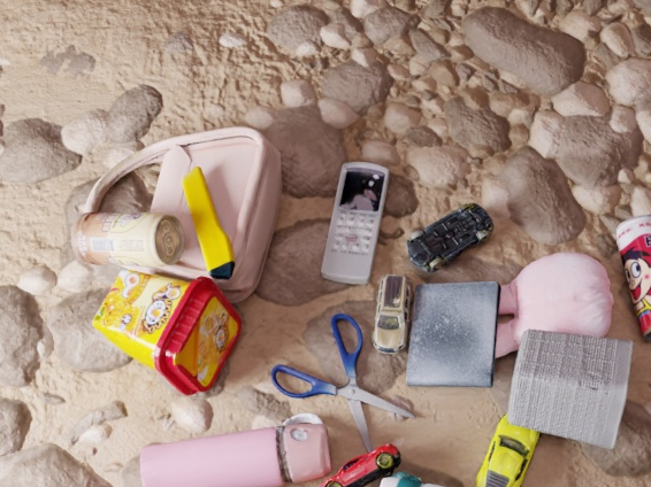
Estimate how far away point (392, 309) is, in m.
1.16
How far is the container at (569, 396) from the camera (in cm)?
110.0
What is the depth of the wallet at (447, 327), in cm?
115.7
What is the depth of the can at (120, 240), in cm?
115.3
